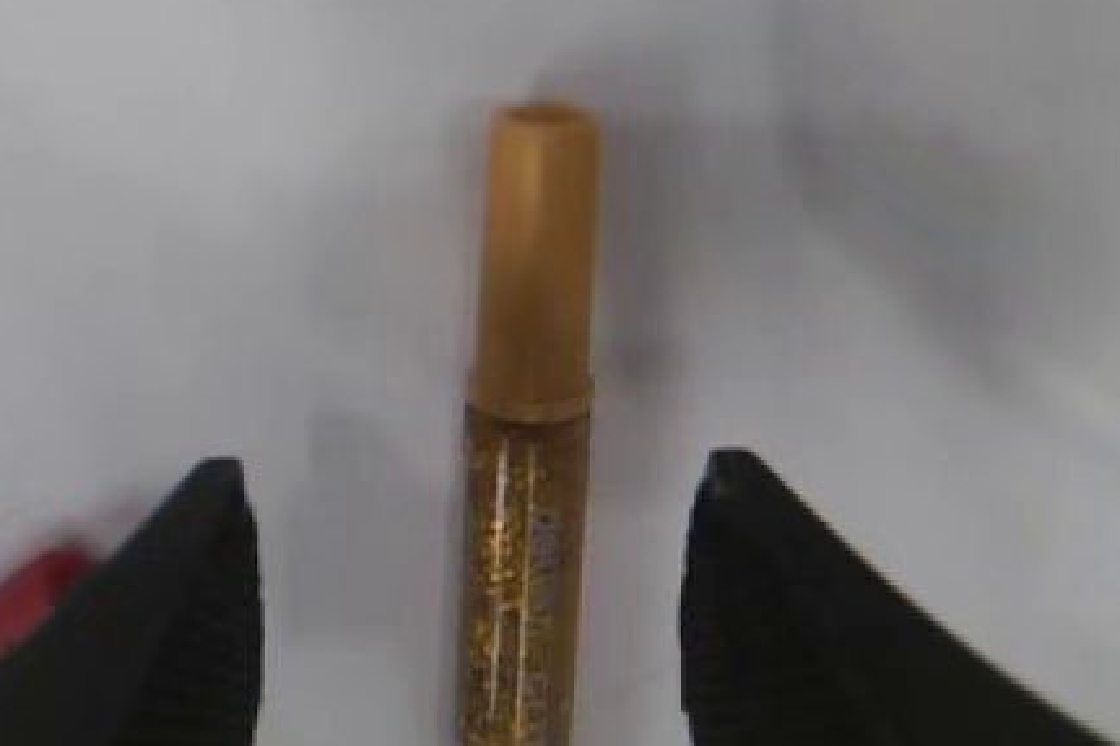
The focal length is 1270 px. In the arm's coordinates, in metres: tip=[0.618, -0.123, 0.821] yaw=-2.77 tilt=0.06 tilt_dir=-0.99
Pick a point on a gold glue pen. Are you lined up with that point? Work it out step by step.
Gold glue pen: at (523, 534)
Where the gripper would land: (463, 408)
Gap right in the picture: about 0.007 m
Gap up in the picture: about -0.013 m
Picture right, in the arm's axes = (cos(yaw), sin(yaw)) = (cos(-2.77), sin(-2.77)) = (-0.932, -0.363)
Picture up, in the arm's axes = (-sin(yaw), cos(yaw)) = (0.363, -0.932)
Move = gap right * picture right + gap up * picture up = 0.007 * (-0.932, -0.363) + (-0.013) * (0.363, -0.932) = (-0.011, 0.010) m
Target = tip + move = (0.618, -0.123) + (-0.011, 0.010) = (0.607, -0.113) m
Length of the move = sqrt((-0.011)^2 + 0.010^2) = 0.015 m
Lined up (within 0.02 m)? 0.015 < 0.02, so yes
